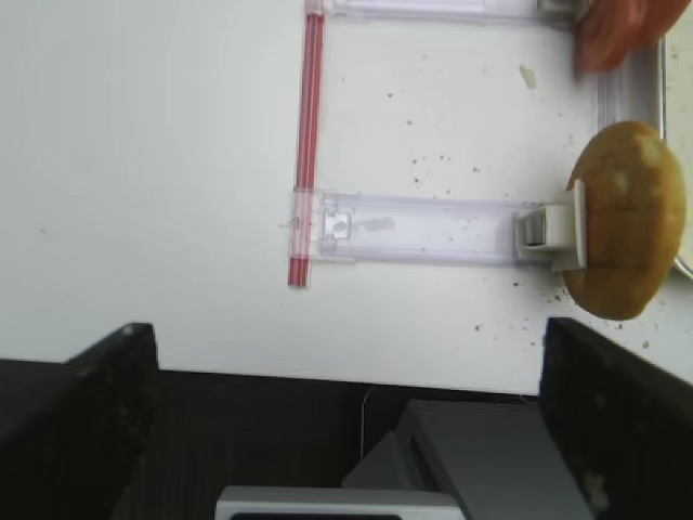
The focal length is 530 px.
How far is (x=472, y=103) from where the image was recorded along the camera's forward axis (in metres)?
0.302

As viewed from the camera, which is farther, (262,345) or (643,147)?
(262,345)

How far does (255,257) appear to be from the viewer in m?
0.292

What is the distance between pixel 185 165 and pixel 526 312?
205 mm

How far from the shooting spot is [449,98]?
302mm

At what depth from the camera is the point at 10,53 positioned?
30.5 centimetres

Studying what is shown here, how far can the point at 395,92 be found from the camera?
30.3 centimetres

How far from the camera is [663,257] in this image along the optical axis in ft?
0.667

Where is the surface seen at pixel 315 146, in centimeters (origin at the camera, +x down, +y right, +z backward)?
(-5.0, -1.8, -29.9)

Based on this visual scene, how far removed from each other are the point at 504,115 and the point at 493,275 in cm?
9.1

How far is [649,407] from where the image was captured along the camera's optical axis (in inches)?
3.25

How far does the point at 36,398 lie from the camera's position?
0.275 feet

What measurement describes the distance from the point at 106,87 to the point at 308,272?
15.6 cm

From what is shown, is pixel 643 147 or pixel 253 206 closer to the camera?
pixel 643 147

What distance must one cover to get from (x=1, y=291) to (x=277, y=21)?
0.214 metres

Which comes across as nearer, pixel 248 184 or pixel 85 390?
pixel 85 390

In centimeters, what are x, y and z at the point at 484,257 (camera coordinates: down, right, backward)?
(1.2, 7.5, -29.1)
